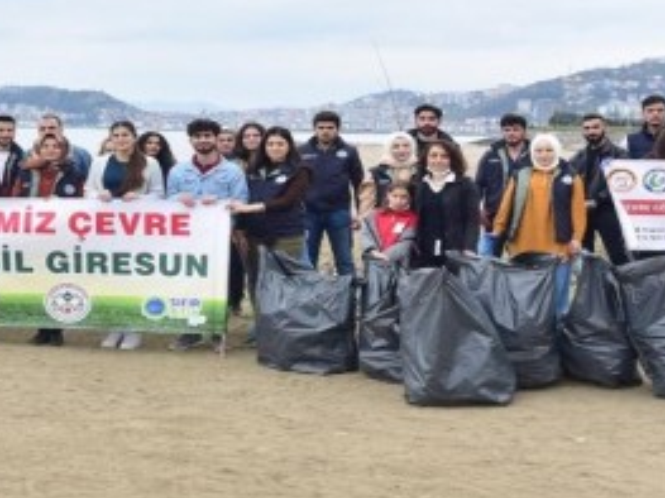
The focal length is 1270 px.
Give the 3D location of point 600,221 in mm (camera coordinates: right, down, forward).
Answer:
(2086, -219, 10105)

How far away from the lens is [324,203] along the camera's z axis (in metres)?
9.96

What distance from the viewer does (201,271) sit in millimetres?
9359

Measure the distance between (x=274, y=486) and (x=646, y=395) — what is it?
3040mm

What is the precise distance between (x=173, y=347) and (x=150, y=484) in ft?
13.1

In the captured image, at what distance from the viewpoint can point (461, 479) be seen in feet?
19.2

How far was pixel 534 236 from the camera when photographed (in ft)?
30.3

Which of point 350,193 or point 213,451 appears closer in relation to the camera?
point 213,451

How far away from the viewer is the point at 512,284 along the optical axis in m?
7.94

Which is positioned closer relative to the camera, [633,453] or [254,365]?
[633,453]

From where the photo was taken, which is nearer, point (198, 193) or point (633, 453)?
point (633, 453)

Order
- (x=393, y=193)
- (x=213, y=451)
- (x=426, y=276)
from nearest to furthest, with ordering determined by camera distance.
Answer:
(x=213, y=451)
(x=426, y=276)
(x=393, y=193)

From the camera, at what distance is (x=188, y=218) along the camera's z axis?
9338 millimetres

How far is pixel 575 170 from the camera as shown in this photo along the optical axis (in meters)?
10.1

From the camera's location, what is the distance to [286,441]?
652cm

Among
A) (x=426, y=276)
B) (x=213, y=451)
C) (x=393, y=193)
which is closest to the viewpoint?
(x=213, y=451)

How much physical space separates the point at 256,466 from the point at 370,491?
637mm

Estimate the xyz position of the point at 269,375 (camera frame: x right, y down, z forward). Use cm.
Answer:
(-42, 84, 844)

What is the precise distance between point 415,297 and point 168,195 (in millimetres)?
2615

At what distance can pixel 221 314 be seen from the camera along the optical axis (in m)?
9.30

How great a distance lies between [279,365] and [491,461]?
269 cm

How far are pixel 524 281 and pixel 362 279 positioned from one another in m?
1.20

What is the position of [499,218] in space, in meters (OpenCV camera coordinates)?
(1.21, -0.22, 9.36)
